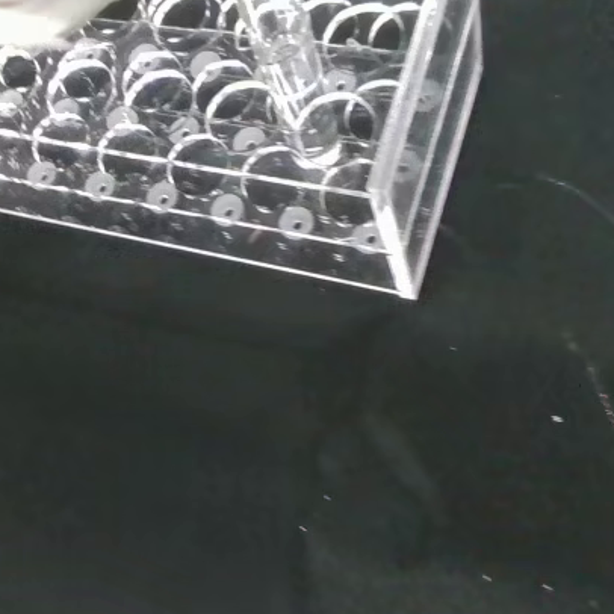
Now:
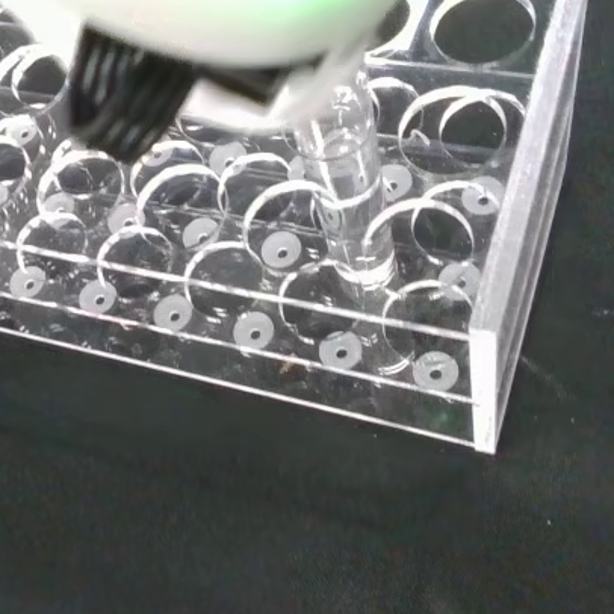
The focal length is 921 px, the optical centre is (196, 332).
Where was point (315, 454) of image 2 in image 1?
[275, 305]
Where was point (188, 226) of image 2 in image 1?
[172, 124]
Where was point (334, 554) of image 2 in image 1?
[289, 379]
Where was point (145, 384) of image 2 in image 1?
[141, 255]
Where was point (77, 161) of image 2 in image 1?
[79, 69]
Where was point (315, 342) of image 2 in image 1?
[274, 215]
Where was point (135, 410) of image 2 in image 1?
[133, 276]
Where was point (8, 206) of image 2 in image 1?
[23, 108]
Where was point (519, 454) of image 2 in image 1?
[433, 299]
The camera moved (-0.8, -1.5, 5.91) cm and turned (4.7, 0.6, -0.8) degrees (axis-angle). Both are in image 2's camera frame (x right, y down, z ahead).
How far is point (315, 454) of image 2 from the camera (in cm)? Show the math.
In image 1: (275, 305)
Lens distortion: small
Without the rotation = (275, 305) rotated by (-4.7, -0.6, 0.8) degrees = (265, 382)
Disparity in y = 382 - 454 = -72 px
Pixels from centre = 382 - 332 = 50 px
Depth = (focal length * move down - pixels from centre * move ahead) / disparity = (921 * (-1.5) - 50 * 5.91) / (-72) = (-1381.5 - 295.5) / (-72) = -1677 / (-72) = 23.3 cm
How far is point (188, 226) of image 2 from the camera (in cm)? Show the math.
In image 1: (172, 124)
Lens distortion: small
Without the rotation = (172, 124) rotated by (-4.7, -0.6, 0.8) degrees = (165, 202)
Disparity in y = 202 - 226 = -24 px
Pixels from centre = 202 - 332 = -130 px
Depth = (focal length * move down - pixels from centre * move ahead) / disparity = (921 * (-1.5) - (-130) * 5.91) / (-24) = (-1381.5 - (-768.3)) / (-24) = -613.2 / (-24) = 25.6 cm
